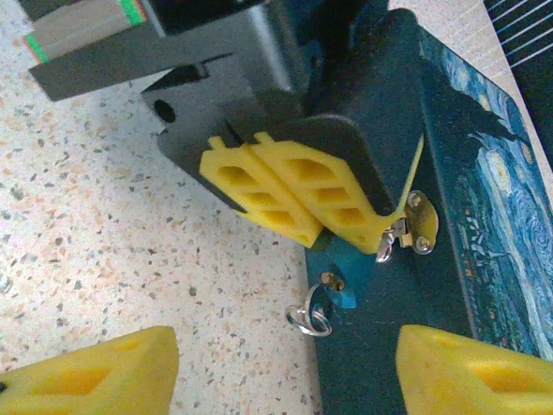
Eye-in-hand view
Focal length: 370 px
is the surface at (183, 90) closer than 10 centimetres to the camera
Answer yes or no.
Yes.
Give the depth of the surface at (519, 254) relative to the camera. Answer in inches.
6.2 inches.
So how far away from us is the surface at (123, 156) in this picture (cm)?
14.9 centimetres.
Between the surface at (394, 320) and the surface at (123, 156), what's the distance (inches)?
4.9 inches.
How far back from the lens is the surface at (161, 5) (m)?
0.061 metres.
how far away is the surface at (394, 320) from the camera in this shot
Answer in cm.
13.6 centimetres.
